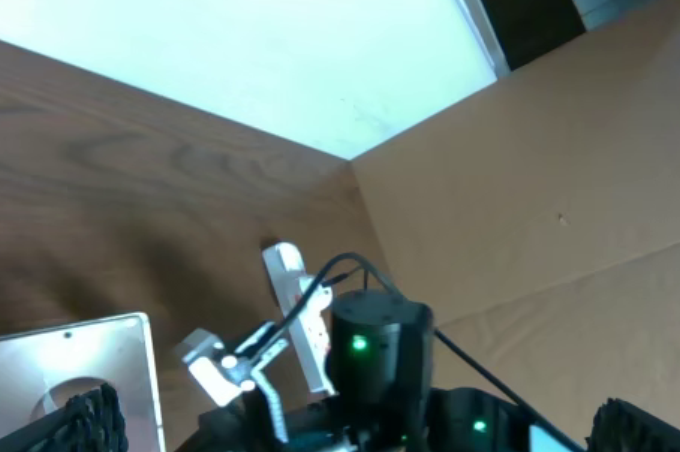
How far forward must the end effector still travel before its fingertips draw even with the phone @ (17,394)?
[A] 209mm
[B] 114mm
[B] 114mm
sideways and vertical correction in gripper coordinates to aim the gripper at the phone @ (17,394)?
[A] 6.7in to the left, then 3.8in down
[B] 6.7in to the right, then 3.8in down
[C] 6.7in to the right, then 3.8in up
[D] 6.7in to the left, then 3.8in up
[A] 6.7in to the left, then 3.8in down
